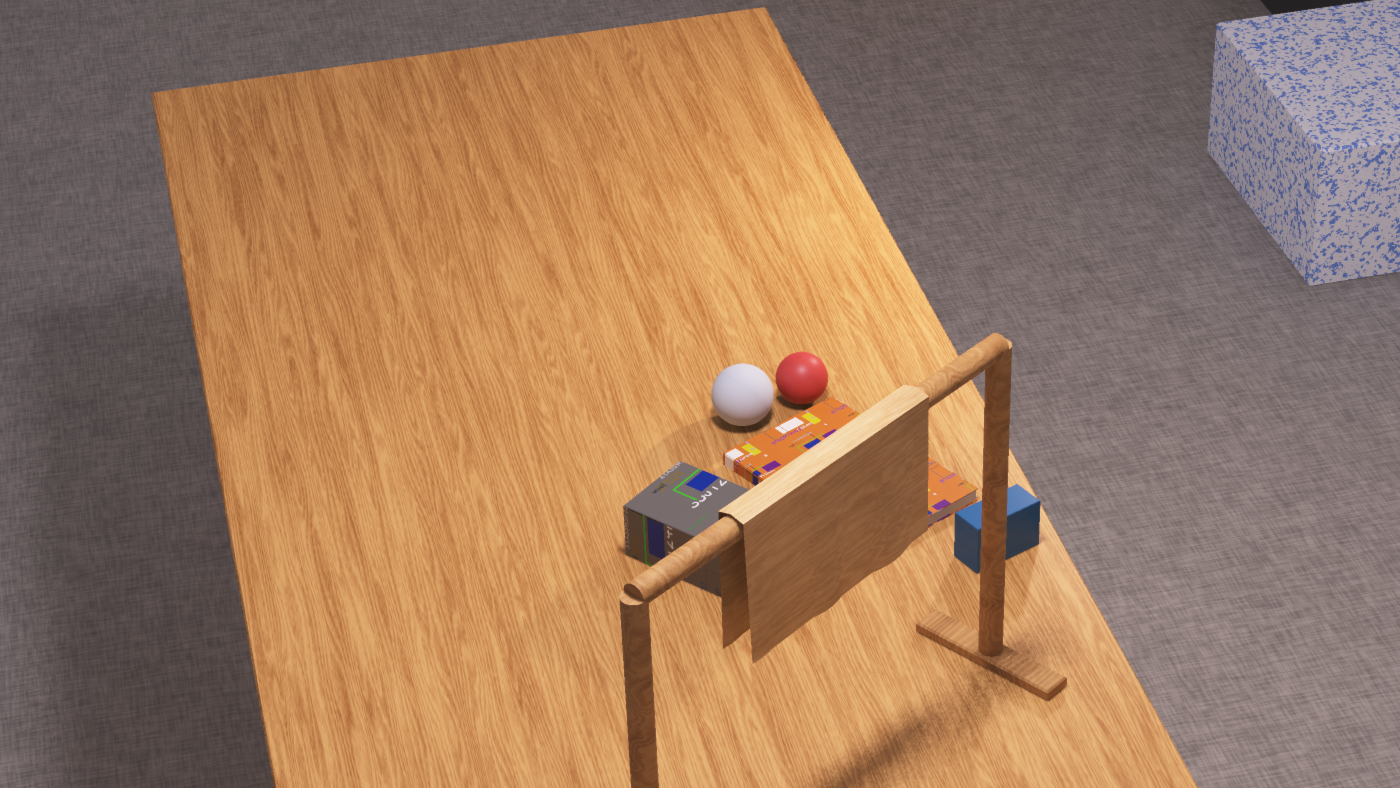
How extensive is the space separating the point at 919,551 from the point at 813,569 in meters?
0.49

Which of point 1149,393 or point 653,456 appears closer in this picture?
point 653,456

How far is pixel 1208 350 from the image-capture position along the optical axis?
15.139ft

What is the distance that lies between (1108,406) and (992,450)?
1788mm

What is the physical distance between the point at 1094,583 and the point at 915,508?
154.1 cm

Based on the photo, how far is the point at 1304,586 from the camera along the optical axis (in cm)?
413.4

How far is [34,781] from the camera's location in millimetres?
3892

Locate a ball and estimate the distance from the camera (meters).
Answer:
(801, 378), 3.224 meters

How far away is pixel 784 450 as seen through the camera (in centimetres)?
316.6

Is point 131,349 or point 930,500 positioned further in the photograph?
point 131,349

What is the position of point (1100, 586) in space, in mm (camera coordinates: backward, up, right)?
(-4149, -265, 550)

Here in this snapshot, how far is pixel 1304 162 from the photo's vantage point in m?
4.68

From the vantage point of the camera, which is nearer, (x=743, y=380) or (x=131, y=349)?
(x=743, y=380)

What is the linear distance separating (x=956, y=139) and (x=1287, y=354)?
0.82 m

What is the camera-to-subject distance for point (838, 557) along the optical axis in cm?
259.3

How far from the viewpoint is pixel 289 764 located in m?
2.81

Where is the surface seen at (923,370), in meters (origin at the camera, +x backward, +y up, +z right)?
(-3.307, 0.026, 0.245)

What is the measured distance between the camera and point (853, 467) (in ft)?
8.41
